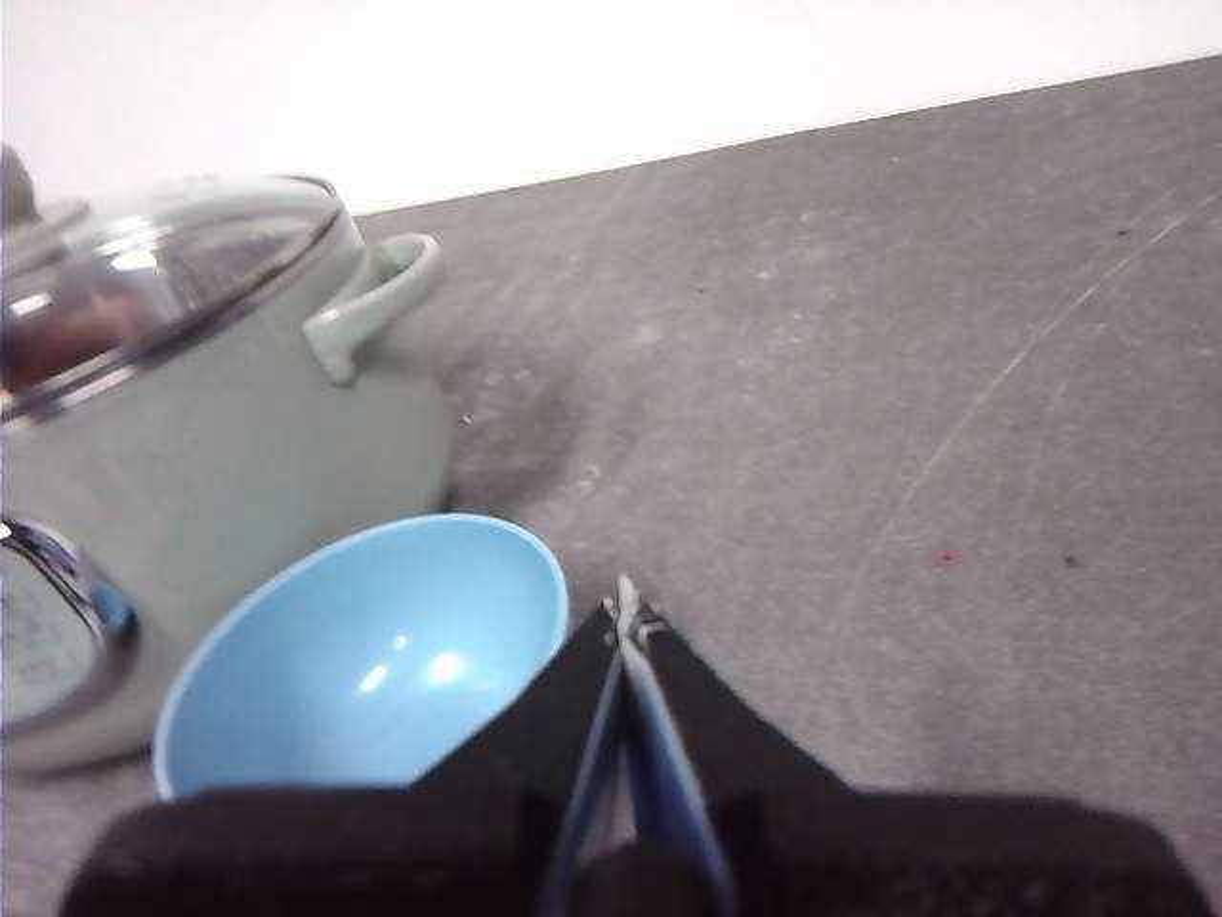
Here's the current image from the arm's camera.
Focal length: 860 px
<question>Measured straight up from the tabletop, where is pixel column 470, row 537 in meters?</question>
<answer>approximately 0.053 m</answer>
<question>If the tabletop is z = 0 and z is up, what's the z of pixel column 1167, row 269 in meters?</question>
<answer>approximately 0.000 m</answer>
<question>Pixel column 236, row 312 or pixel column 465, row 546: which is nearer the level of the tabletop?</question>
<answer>pixel column 465, row 546</answer>
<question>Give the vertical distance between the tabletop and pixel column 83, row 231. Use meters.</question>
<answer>approximately 0.161 m</answer>
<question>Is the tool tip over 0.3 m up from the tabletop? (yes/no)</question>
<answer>no</answer>
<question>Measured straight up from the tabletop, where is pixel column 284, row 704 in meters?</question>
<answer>approximately 0.031 m</answer>
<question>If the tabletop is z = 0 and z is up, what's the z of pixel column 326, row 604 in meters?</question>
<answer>approximately 0.045 m</answer>
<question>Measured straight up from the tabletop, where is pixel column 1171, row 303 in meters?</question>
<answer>approximately 0.000 m</answer>
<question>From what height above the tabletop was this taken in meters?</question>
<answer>approximately 0.219 m</answer>
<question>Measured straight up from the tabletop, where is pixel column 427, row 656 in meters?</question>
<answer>approximately 0.018 m</answer>
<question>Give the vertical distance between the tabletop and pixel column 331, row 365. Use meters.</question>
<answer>approximately 0.106 m</answer>
